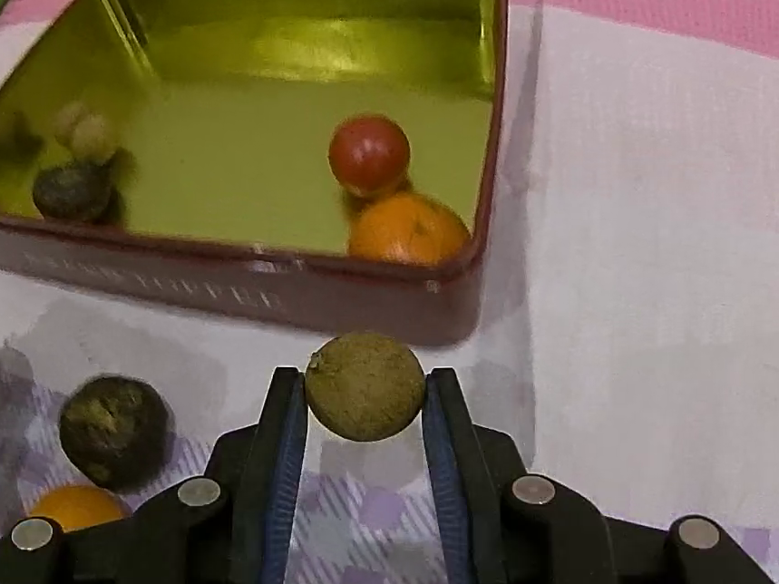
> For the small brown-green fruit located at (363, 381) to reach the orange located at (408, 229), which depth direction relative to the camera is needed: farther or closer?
Farther
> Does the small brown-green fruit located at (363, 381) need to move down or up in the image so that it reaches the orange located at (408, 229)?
Up
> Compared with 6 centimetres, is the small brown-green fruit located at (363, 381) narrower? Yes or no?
Yes
